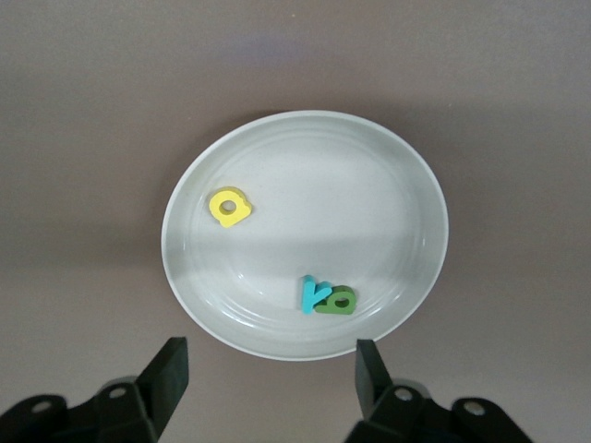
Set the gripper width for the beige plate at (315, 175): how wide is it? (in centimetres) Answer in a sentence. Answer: I'd say 19 centimeters.
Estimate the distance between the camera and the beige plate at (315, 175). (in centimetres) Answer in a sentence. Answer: I'd say 25 centimeters.
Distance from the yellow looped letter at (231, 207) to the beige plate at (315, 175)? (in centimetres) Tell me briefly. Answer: approx 6 centimeters
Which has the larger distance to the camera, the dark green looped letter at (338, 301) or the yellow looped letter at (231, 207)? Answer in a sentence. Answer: The dark green looped letter is further.
